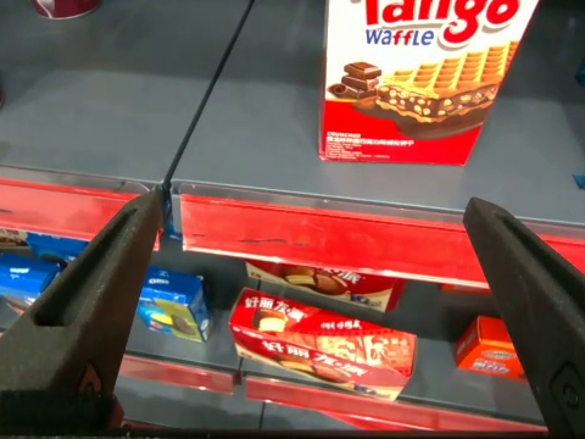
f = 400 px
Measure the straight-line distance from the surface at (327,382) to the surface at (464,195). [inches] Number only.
15.7
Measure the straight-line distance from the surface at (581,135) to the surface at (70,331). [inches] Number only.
13.2
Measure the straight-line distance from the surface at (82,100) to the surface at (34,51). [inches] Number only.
4.3
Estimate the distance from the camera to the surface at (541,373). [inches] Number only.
3.4
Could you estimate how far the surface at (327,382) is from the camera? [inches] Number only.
22.1
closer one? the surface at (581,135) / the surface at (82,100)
surface at (581,135)
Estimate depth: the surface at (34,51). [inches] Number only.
14.9
